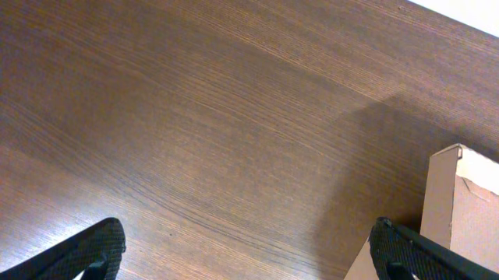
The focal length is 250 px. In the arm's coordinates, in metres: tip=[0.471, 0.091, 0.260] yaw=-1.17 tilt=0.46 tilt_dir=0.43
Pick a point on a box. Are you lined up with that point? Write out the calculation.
Box: at (460, 222)
Going straight down, the gripper lands at: (252, 165)
Offset right in the picture ≈ 0.241 m
Offset up in the picture ≈ -0.057 m
Picture right, in the arm's axes = (cos(yaw), sin(yaw)) = (cos(-1.17), sin(-1.17)) = (0.390, -0.921)
Picture up, in the arm's axes = (-sin(yaw), cos(yaw)) = (0.921, 0.390)
Move = offset right × picture right + offset up × picture up = 0.241 × (0.390, -0.921) + (-0.057) × (0.921, 0.390) = (0.041, -0.244) m
Target = tip + move = (0.471, 0.091) + (0.041, -0.244) = (0.512, -0.153) m
Distance to move = √(0.041² + (-0.244)²) = 0.247 m
Lined up (within 0.02 m)? 0.247 ≥ 0.02, so no
